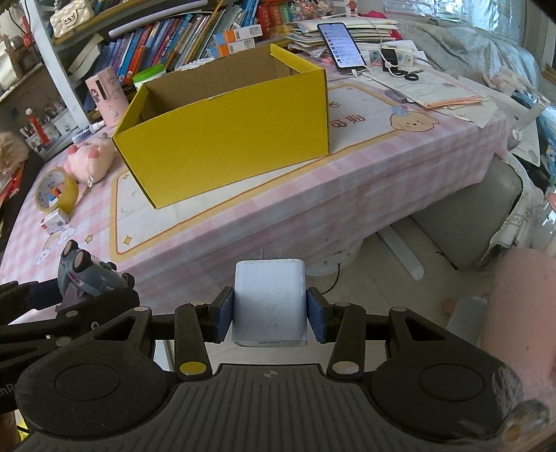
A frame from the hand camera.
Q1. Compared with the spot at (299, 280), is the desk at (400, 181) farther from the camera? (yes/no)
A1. Yes

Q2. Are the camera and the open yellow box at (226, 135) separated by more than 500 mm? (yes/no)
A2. No

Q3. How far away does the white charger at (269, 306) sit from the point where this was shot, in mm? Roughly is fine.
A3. 127 mm

